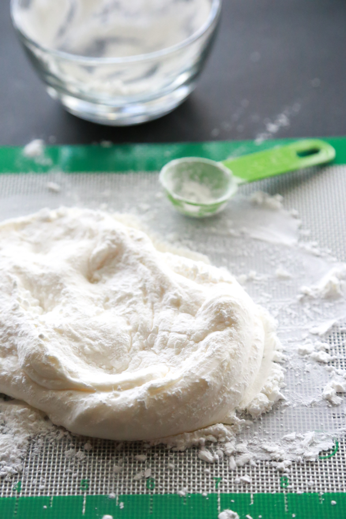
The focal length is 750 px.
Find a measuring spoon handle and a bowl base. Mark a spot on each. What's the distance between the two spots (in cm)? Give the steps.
Measuring spoon handle: at (281, 160), depth ≈ 42.9 cm
Bowl base: at (123, 110), depth ≈ 44.3 cm
Difference across the image ≈ 9.6 cm
Depth difference = 44.3 − 42.9 = 1.4 cm
Total distance = √(difference across the image² + depth difference²) = √(9.6² + 1.4²) = 9.7 cm
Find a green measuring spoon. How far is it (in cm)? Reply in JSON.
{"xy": [227, 175], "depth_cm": 41.7}
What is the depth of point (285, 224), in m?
0.408
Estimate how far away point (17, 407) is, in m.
0.336
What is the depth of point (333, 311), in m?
0.373
